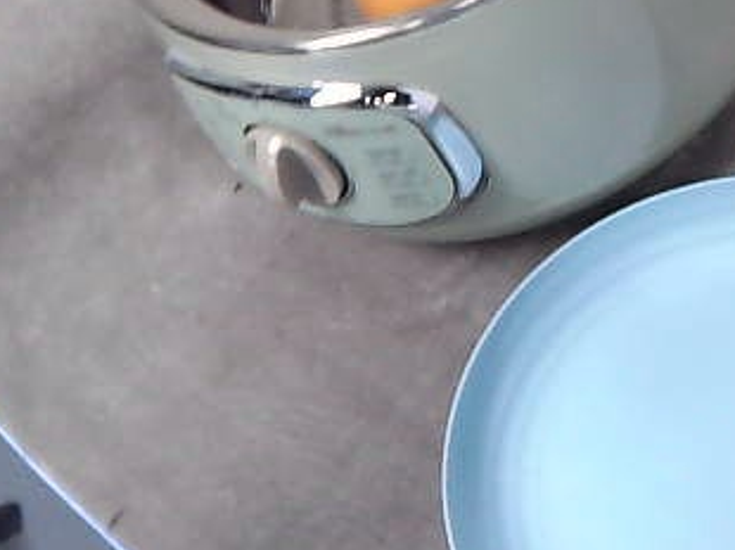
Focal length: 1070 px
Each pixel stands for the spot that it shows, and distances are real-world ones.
Report the point-to-point distance between point (264, 60) and point (107, 472).
I'd say 20.2 cm.
How far off is point (105, 188) from whoever took this picture?
About 53.3 cm from the camera.
Estimate depth: point (264, 60).
Depth: 34.1 cm.
Quick one: depth of point (375, 356)?
42.5 cm or so.
Tell me the distance between the camera and point (368, 43).
Depth: 32.1 cm.
Estimate the camera's range to point (107, 472).
It's 45.0 cm away.
I need the depth offset of point (276, 13) relative to point (390, 93), please.
Looks like 13.0 cm.
For the log: distance between point (375, 356) and point (390, 93)?
My estimate is 12.6 cm.
